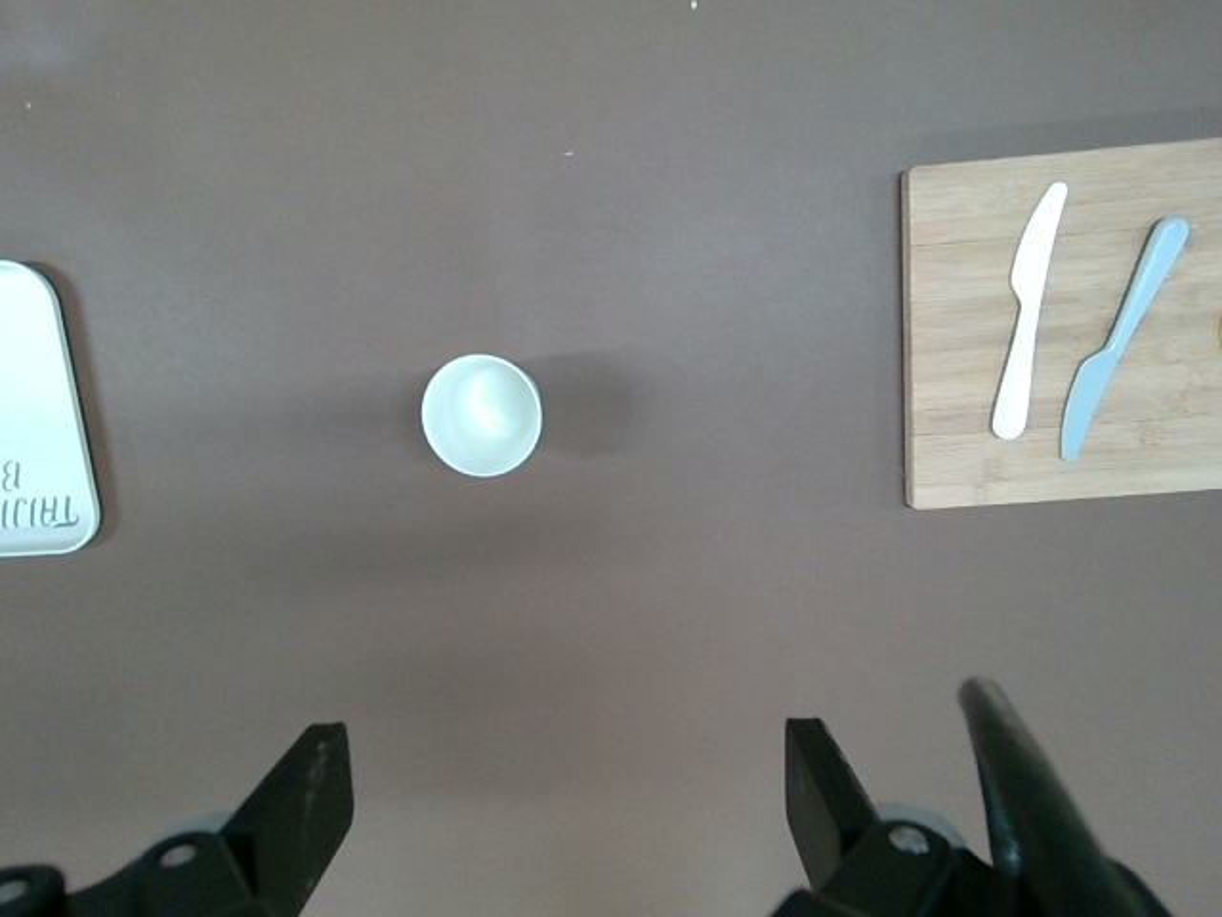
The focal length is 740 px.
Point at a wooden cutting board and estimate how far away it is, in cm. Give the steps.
Pixel: (1156, 430)
Edges: (1061, 155), (1065, 497)
Span in the image = √((1065 − 1061)² + (497 − 155)²) = 342 px
Actual span ≈ 23.6 cm
Depth = focal length × actual span ÷ span in the image = 740 × 23.6 ÷ 342 = 51.1 cm
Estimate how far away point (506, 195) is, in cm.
51.8
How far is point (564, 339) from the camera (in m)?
0.536
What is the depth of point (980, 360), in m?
0.516
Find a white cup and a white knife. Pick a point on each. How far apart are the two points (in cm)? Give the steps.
White cup: pixel (482, 409), depth ≈ 52.2 cm
White knife: pixel (1033, 256), depth ≈ 50.0 cm
Difference in the image plane ≈ 39.4 cm
Depth difference = 52.2 − 50.0 = 2.2 cm
Distance = √(difference in the image plane² + depth difference²) = √(39.4² + 2.2²) = 39.5 cm
